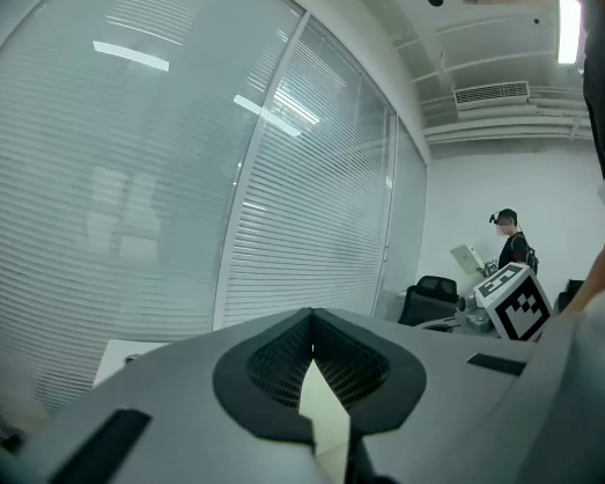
(1) From the camera, how far is the spot at (455, 295)? Use a full sentence.
Solution: The spot at (455, 295) appears at a camera distance of 96.1 centimetres.
(2) what is distance of the spot at (185, 301) to the camera
Use a full sentence.
Solution: From the lens, the spot at (185, 301) is about 45.5 centimetres away.
(3) Estimate depth: the spot at (318, 264). Use a full sentence.
Solution: The range from the camera to the spot at (318, 264) is 77.9 centimetres.
